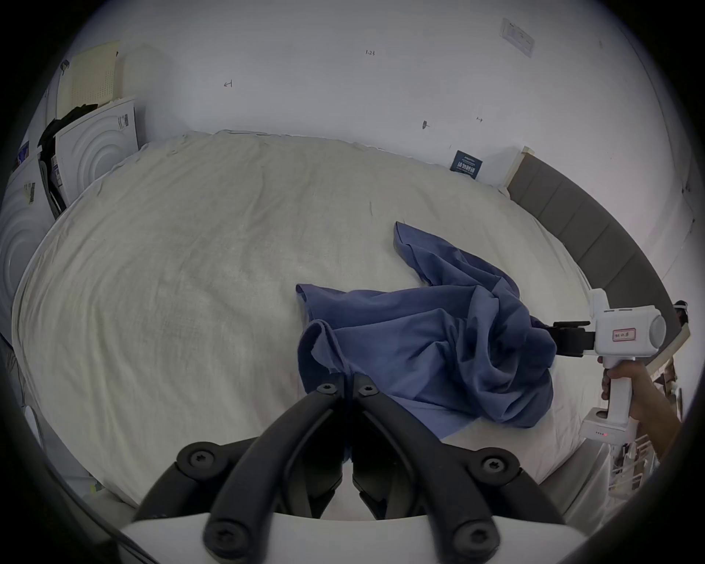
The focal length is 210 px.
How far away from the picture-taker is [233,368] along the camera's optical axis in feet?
0.521

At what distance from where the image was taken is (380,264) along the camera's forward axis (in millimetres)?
289

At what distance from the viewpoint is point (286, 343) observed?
7.42 inches

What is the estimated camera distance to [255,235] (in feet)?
0.875

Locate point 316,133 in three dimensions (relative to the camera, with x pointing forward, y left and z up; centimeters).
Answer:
(82.2, 17.2, 71.5)

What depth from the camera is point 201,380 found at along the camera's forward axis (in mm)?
142

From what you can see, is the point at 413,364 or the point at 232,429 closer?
the point at 232,429

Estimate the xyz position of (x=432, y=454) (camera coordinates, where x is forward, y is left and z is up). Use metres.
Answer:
(0.045, -0.024, -0.051)

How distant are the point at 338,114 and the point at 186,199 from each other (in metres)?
0.814

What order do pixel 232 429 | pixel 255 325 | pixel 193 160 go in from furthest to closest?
pixel 193 160 → pixel 255 325 → pixel 232 429

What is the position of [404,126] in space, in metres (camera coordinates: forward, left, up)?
(0.803, -0.247, 0.755)

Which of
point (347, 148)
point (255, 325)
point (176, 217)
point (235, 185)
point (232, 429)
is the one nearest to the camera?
point (232, 429)

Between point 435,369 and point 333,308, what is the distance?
12.3cm

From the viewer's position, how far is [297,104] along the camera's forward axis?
71.0 cm

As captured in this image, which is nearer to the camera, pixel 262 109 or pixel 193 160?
pixel 193 160

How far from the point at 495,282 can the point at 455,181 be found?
671mm

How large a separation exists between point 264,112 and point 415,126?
2.392 ft

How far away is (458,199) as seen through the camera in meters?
0.554

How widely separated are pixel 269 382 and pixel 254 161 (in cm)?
52.3

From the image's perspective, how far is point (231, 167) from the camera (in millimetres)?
402

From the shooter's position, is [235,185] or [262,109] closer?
[235,185]

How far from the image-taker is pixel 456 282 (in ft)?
0.874

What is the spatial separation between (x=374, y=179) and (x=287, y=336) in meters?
0.449
